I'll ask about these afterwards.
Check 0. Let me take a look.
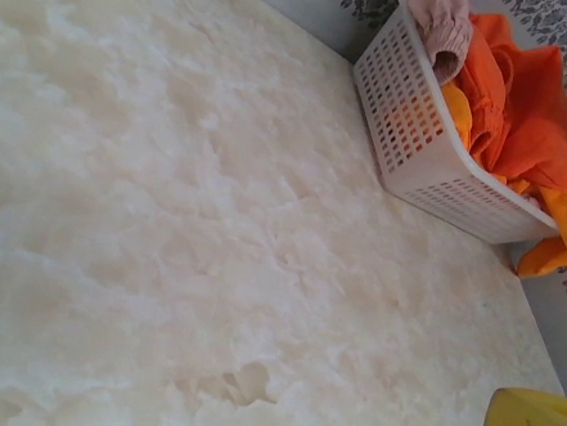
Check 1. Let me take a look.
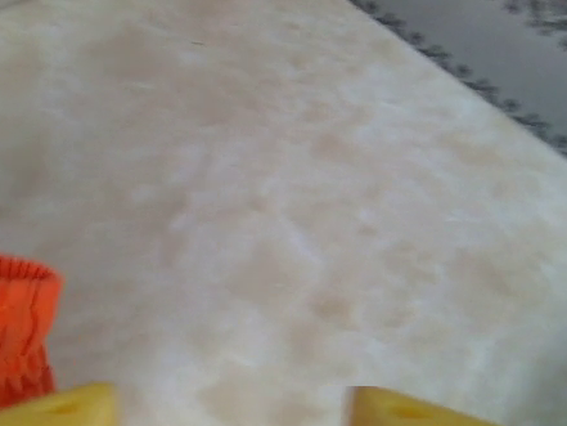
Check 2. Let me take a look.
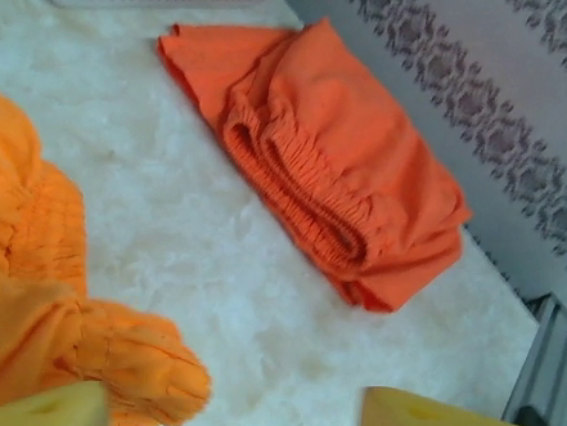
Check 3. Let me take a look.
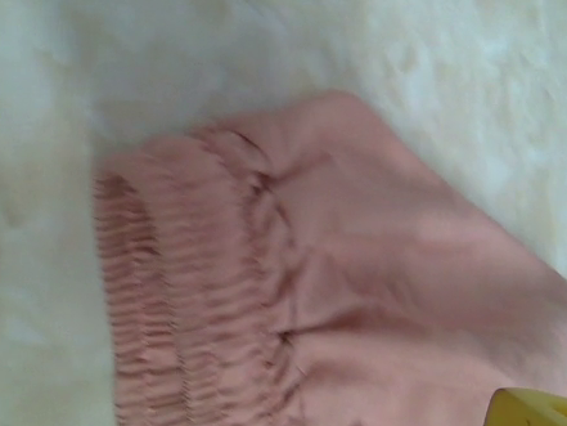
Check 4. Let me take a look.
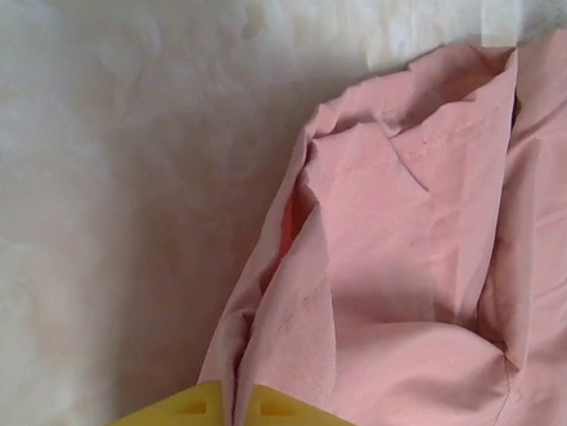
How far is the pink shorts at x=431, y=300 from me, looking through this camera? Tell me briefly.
291 mm or so.
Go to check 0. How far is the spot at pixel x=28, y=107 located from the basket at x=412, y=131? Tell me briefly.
Approximately 390 mm.
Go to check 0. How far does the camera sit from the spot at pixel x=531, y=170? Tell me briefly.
Approximately 607 mm.
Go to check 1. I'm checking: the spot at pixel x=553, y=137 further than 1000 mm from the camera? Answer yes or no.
No
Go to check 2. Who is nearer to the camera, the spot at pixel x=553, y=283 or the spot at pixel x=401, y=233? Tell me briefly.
The spot at pixel x=401, y=233 is closer.
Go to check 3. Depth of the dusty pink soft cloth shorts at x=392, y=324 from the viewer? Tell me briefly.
I'd say 188 mm.
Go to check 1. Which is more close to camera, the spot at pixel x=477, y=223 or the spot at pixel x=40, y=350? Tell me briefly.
The closer one is the spot at pixel x=40, y=350.
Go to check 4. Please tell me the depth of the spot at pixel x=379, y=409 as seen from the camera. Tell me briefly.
257 mm.
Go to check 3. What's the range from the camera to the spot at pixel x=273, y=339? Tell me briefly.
I'd estimate 154 mm.
